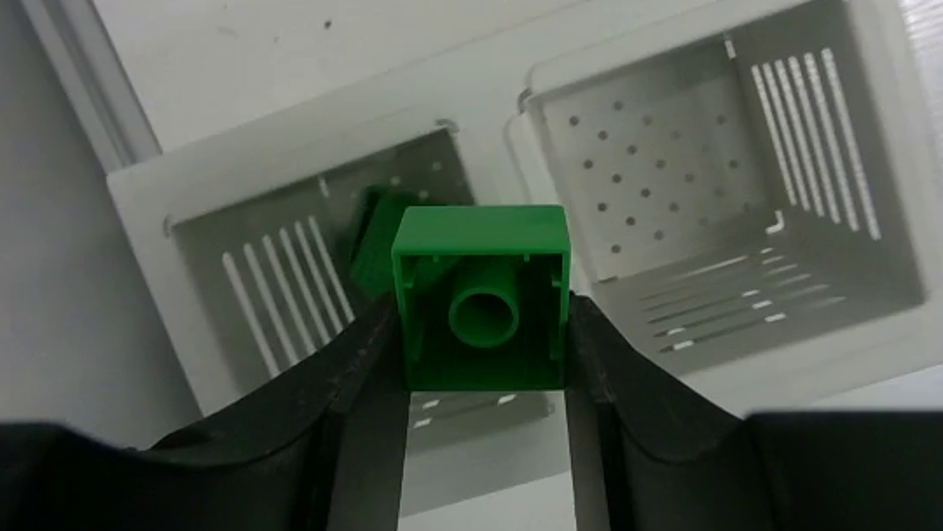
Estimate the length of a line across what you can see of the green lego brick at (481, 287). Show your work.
Physical size ≈ 3.7 cm
Opposite edges: (481, 206), (481, 390)
Size in the image = 390 − 206 = 184 px
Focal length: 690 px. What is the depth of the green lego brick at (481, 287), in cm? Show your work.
Depth = focal length × physical size / size in the image = 690 × 3.7 / 184 = 13.9 cm
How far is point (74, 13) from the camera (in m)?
0.33
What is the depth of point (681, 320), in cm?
20.2
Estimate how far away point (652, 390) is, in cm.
9.1
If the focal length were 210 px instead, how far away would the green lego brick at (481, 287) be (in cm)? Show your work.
Depth = focal length × physical size / size in the image = 210 × 3.7 / 184 = 4.2 cm
